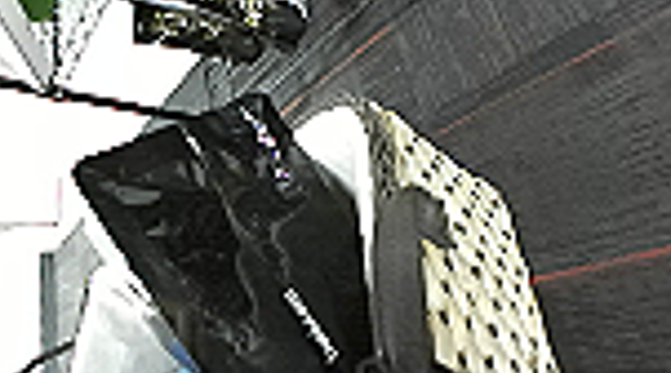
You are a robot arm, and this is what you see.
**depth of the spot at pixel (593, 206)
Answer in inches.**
~25 inches.

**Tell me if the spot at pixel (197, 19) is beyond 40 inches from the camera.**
No.

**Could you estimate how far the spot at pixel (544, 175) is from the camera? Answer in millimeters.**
~679 millimeters.

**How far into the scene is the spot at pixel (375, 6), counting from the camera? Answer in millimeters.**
~956 millimeters.

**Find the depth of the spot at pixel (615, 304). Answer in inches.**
~23 inches.

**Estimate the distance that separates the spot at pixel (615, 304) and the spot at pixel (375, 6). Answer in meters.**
~0.80 meters.

